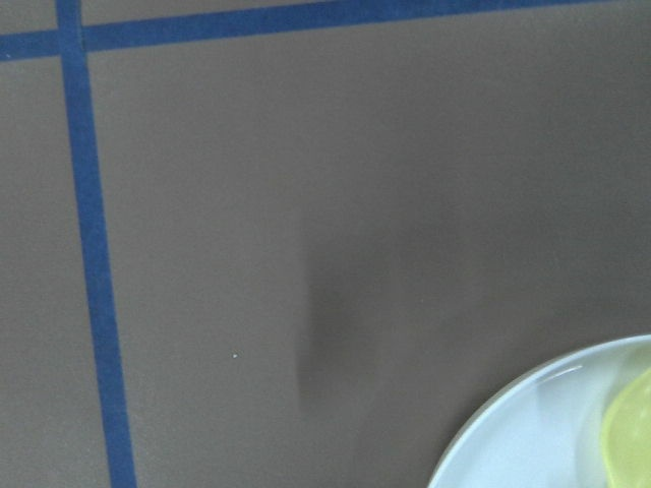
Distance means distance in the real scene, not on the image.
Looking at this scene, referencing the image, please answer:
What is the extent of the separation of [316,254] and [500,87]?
0.094 metres

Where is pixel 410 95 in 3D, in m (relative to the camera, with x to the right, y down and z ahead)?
(0.032, -0.057, 0.178)

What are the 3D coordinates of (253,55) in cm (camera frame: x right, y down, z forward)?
(-2.7, -7.2, 17.7)

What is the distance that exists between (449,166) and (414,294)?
0.166 feet

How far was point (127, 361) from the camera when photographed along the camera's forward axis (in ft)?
0.597

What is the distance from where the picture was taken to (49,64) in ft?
0.578

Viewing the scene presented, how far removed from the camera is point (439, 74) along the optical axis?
0.583ft

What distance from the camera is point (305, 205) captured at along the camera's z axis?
18.0 cm

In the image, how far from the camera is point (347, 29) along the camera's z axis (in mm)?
177

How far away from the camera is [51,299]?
0.180 metres

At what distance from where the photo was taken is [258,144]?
17.8 cm

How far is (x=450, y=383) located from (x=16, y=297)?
170mm

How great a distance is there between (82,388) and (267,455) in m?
0.076

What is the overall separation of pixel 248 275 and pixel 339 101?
0.243 ft

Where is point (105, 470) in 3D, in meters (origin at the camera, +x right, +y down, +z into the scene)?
(-0.086, 0.087, 0.184)

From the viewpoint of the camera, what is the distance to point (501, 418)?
17.6 centimetres

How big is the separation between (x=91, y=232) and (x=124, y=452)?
86 mm

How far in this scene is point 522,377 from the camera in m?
0.180
